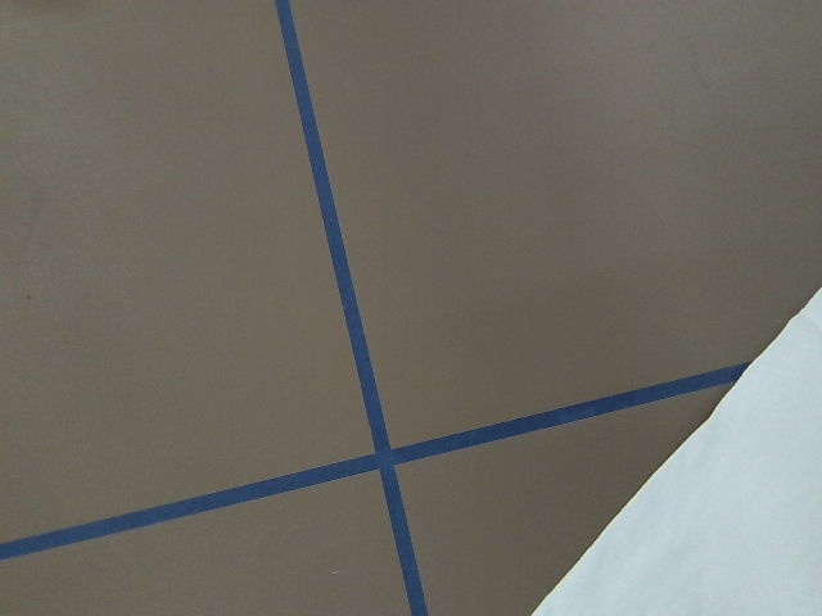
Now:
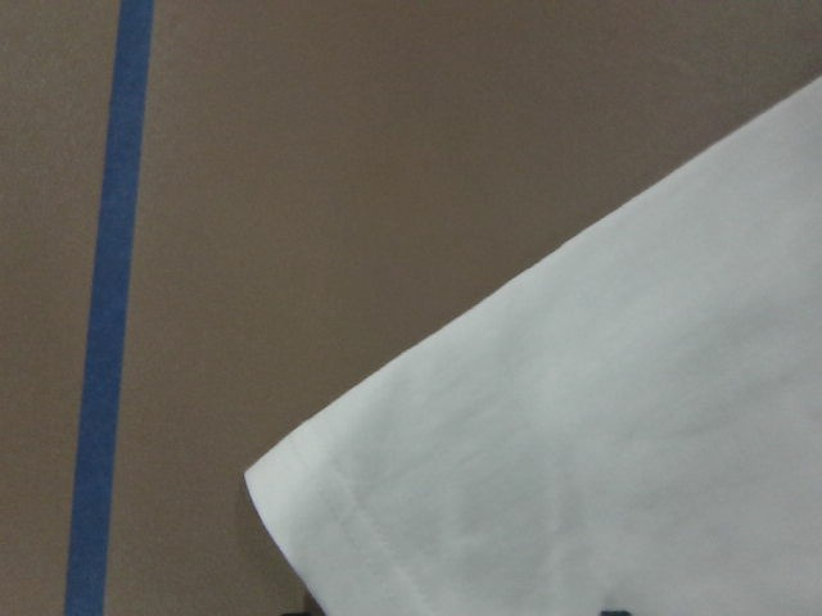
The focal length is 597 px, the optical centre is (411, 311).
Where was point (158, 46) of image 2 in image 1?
[404, 497]
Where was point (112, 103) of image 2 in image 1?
[392, 529]
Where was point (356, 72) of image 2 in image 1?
[495, 488]
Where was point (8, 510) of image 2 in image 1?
out of view
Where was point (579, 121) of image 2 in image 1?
[597, 488]
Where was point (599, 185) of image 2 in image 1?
[612, 516]
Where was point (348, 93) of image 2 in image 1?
[494, 499]
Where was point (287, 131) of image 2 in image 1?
[473, 524]
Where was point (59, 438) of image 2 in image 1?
out of view
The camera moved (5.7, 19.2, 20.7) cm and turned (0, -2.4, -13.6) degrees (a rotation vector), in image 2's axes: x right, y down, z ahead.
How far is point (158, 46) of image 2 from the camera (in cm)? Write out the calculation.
In image 1: (404, 497)
Lens distortion: small
Corrected for the turn = (404, 497) rotated by (0, 2.4, 13.6) degrees = (385, 493)
Parallax in y = 493 - 46 = 447 px
Pixels from centre = 493 - 311 = 182 px
Depth = (focal length × move down - pixels from centre × move ahead) / parallax = (597 × 19.2 - 182 × 20.7) / 447 = (11462.4 - 3767.4) / 447 = 7695 / 447 = 17.2 cm
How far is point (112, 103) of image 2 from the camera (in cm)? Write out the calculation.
In image 1: (392, 529)
Lens distortion: small
Corrected for the turn = (392, 529) rotated by (0, 2.4, 13.6) degrees = (366, 521)
Parallax in y = 521 - 103 = 418 px
Pixels from centre = 521 - 311 = 210 px
Depth = (focal length × move down - pixels from centre × move ahead) / parallax = (597 × 19.2 - 210 × 20.7) / 418 = (11462.4 - 4347) / 418 = 7115.4 / 418 = 17.0 cm
